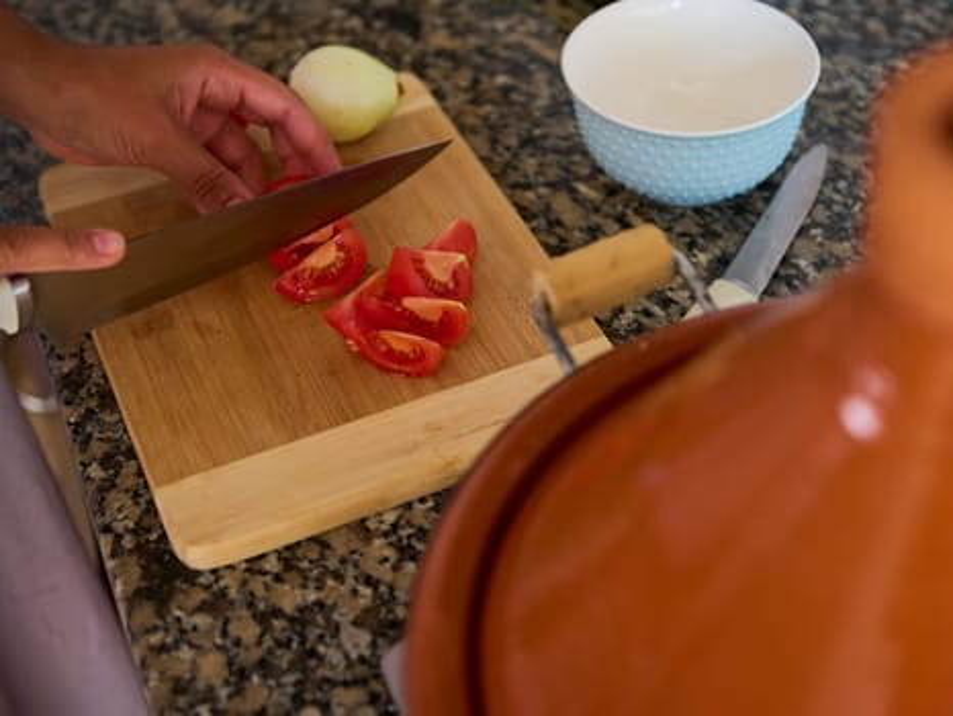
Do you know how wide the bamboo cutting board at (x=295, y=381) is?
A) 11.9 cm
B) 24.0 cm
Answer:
B) 24.0 cm
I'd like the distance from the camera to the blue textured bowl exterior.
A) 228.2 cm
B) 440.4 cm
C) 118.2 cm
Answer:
C) 118.2 cm
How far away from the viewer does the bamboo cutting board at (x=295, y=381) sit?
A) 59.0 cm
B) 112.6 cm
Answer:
B) 112.6 cm
